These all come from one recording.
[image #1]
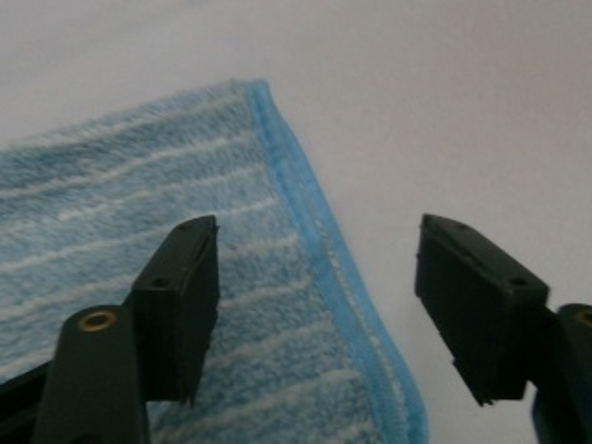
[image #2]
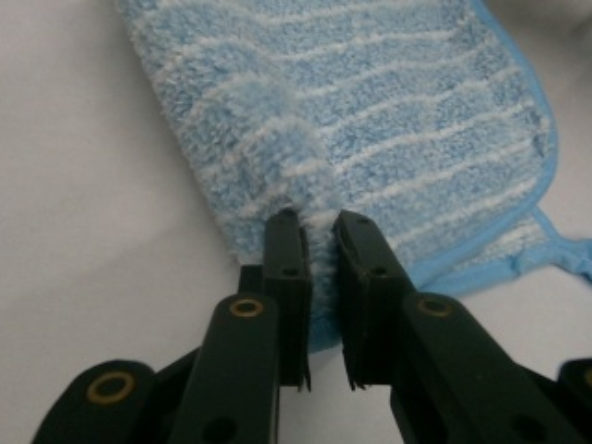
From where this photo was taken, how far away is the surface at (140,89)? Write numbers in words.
six inches
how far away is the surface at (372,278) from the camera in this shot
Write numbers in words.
three inches
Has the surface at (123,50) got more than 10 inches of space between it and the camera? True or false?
false
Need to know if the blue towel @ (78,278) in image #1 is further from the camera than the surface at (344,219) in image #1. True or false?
false
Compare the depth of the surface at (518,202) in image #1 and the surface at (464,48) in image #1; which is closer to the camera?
the surface at (518,202) in image #1
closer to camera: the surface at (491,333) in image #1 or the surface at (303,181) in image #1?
the surface at (491,333) in image #1
